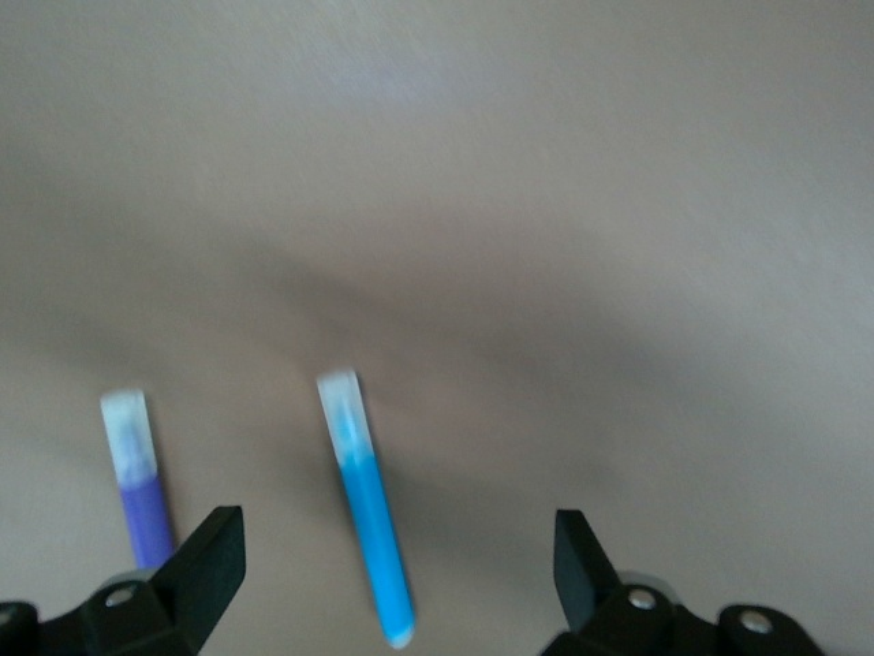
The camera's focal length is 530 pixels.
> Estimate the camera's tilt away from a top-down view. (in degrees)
19
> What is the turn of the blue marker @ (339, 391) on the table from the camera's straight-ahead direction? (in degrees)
14
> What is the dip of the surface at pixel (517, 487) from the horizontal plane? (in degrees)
0
